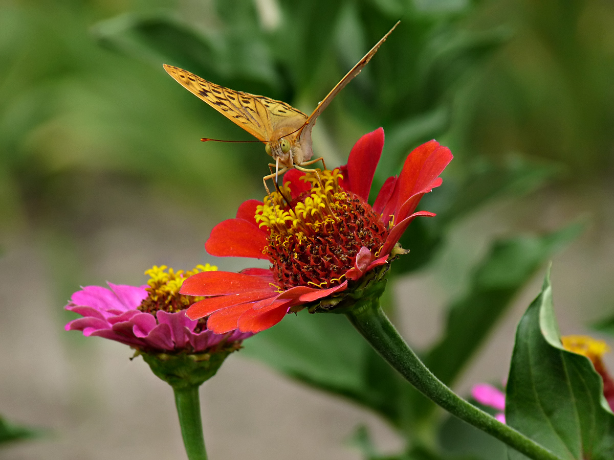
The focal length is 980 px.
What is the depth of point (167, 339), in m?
0.197
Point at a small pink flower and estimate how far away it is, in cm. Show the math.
Location: (147, 315)
Endpoints: (68, 303), (250, 335)
Size in pixels = sqrt((250 - 68)**2 + (335 - 303)**2) = 185 px
Real size ~ 3.8 cm
Depth = focal length * real size / size in pixels = 980 * 3.8 / 185 = 20.1 cm
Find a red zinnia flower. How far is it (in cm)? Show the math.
Location: (313, 236)
Endpoints: (190, 317), (447, 150)
Size in pixels = sqrt((447 - 190)**2 + (317 - 150)**2) = 306 px
Real size ~ 6.7 cm
Depth = focal length * real size / size in pixels = 980 * 6.7 / 306 = 21.5 cm
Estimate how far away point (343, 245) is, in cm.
21.0
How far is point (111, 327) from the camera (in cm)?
19.3
